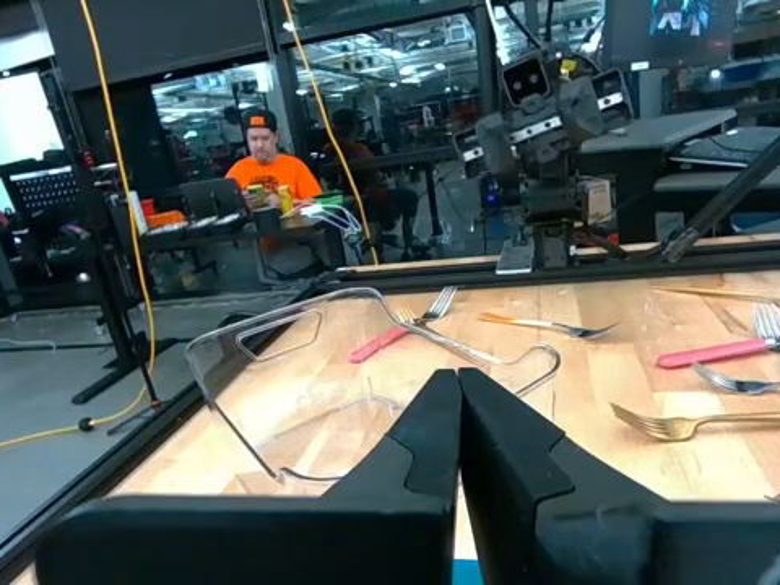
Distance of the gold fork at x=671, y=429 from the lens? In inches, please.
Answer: 15.2
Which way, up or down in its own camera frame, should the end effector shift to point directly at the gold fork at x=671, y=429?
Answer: down
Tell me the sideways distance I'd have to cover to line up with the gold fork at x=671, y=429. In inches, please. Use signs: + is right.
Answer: 7.3
